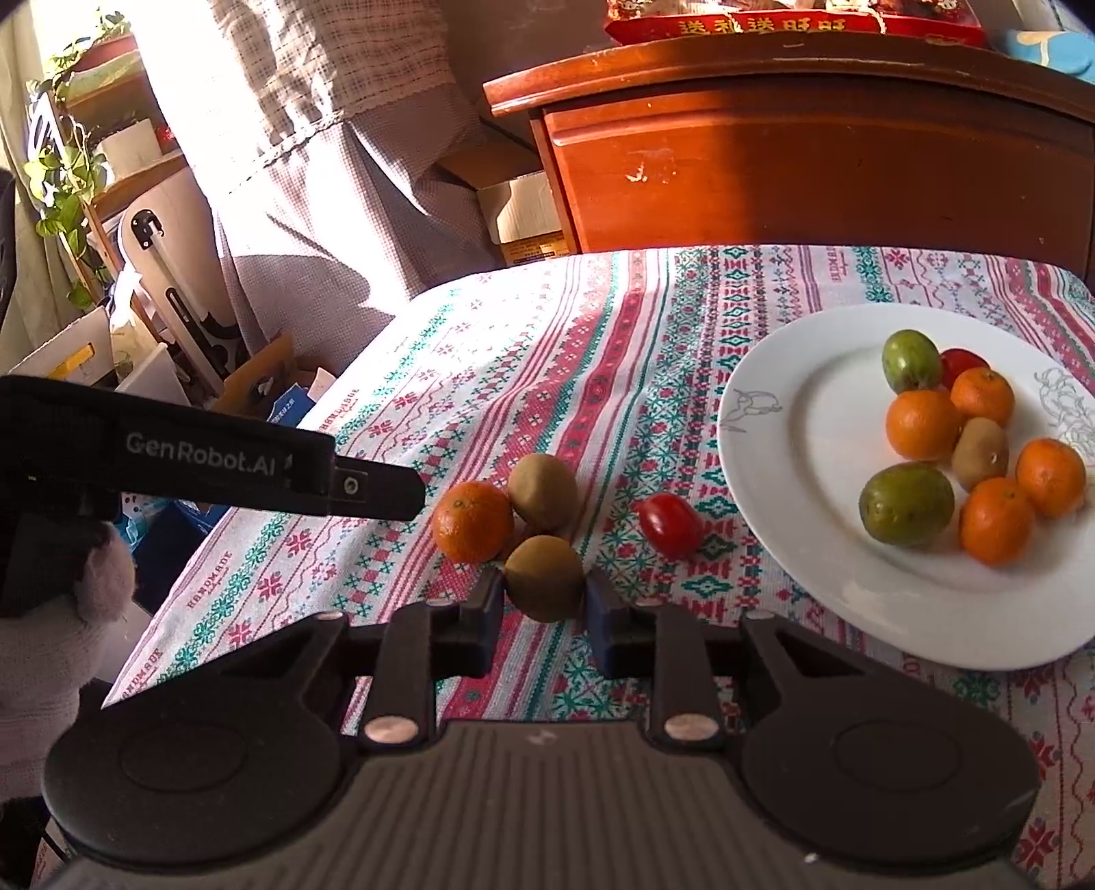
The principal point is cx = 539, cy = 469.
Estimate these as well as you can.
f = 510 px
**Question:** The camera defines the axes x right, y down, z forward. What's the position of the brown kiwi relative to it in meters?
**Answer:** (0.001, 0.031, 0.134)

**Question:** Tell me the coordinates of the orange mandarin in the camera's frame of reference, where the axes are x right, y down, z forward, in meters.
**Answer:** (-0.025, 0.023, 0.187)

